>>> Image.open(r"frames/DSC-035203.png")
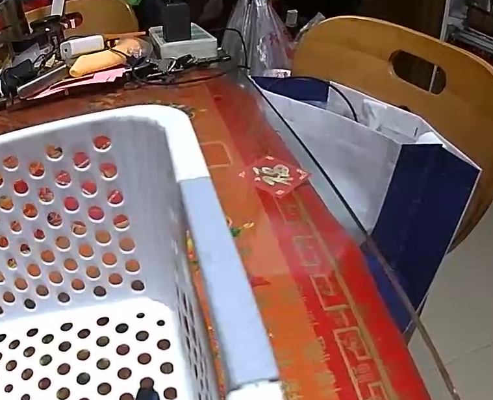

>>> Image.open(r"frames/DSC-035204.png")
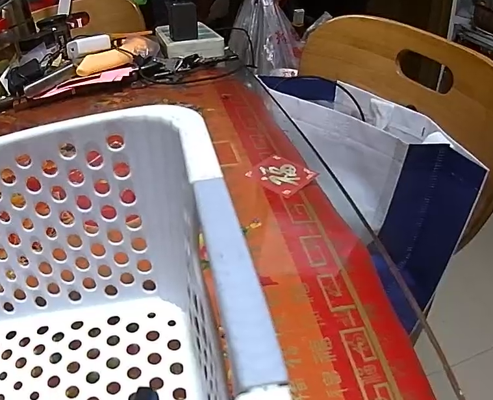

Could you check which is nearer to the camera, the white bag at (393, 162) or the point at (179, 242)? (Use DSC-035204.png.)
The point at (179, 242).
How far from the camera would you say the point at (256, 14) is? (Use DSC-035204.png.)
79.0 cm.
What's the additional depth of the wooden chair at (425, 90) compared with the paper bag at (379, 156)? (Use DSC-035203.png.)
8.1 cm.
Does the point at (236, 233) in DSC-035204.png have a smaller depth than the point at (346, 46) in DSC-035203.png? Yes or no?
Yes.
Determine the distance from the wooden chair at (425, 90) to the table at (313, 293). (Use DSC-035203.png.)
44.6 cm.
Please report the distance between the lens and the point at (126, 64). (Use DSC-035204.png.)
59.1 cm.
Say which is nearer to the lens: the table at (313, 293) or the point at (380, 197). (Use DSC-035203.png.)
The table at (313, 293).
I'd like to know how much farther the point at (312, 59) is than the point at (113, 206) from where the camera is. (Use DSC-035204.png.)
46.5 cm.
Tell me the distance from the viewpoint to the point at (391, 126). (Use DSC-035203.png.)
58.1 cm.
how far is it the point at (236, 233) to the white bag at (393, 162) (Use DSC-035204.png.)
41.0 cm.
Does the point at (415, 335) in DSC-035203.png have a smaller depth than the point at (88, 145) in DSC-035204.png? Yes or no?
No.
